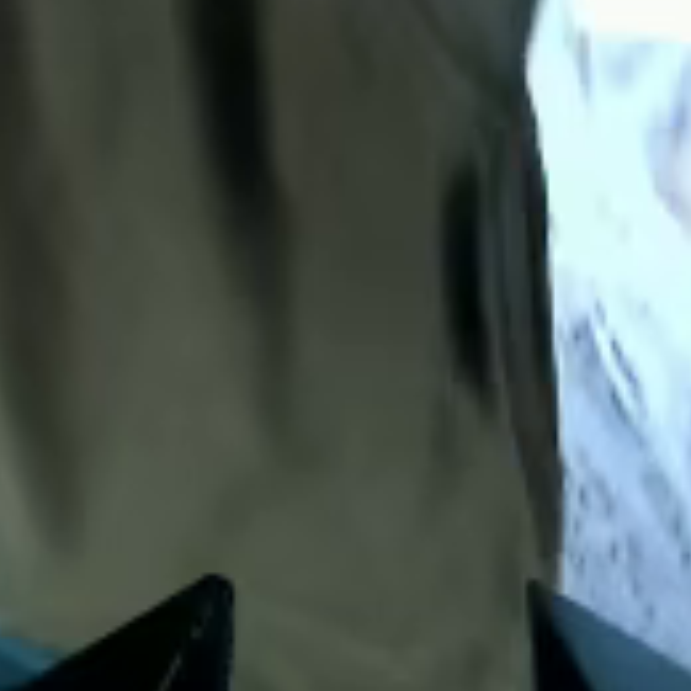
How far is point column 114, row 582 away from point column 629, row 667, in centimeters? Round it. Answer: approximately 32 cm
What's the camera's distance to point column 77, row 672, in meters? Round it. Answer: approximately 0.13 m
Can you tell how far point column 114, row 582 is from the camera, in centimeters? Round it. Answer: approximately 42 cm
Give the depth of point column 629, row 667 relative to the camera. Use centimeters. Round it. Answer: approximately 13 cm
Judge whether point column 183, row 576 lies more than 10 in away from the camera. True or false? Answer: true
